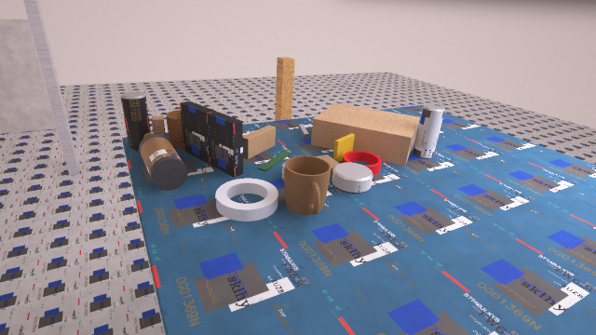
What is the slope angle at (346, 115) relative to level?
0 deg.
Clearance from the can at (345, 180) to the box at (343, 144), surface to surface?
5.9 cm.
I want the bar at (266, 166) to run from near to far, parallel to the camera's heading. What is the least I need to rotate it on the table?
26 deg.
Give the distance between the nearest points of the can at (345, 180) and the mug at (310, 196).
5.6 cm.
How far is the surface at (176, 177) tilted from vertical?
0 deg.
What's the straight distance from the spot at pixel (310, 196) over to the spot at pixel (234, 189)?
15.7 cm.
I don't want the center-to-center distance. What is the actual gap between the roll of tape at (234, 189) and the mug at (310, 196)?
1.3 cm.
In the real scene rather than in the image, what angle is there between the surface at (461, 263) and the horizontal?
0 deg.
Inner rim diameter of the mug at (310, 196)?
7.7 cm.
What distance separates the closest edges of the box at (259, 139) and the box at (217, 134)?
5.5 cm.
